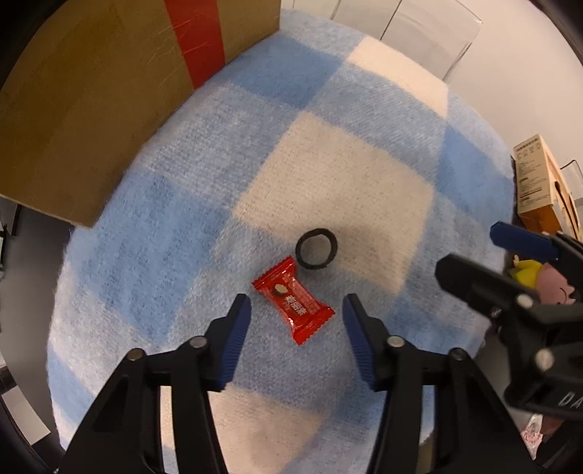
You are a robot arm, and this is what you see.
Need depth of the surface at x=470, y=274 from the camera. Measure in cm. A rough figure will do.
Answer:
Roughly 7 centimetres from the viewpoint.
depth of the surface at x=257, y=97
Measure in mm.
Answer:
Estimated at 155 millimetres.
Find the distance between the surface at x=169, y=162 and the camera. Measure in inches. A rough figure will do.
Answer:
Looks like 5 inches.
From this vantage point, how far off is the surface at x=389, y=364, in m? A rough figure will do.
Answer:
0.07 metres, roughly.
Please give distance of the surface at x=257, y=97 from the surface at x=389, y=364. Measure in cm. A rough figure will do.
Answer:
It's about 20 centimetres.
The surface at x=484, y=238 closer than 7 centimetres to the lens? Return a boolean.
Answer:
false
